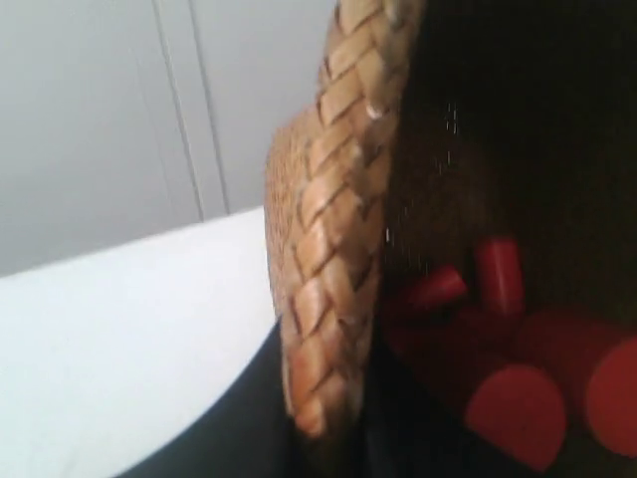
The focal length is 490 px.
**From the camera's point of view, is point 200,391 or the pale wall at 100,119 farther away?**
pale wall at 100,119

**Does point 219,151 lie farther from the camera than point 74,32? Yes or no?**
yes

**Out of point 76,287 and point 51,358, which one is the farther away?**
point 76,287

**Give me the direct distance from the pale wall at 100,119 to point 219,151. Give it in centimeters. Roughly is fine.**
16

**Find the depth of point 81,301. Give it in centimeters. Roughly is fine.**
57

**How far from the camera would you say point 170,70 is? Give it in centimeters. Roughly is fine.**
64

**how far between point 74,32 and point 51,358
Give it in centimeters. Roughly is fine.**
37

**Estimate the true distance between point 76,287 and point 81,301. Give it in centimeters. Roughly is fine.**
3

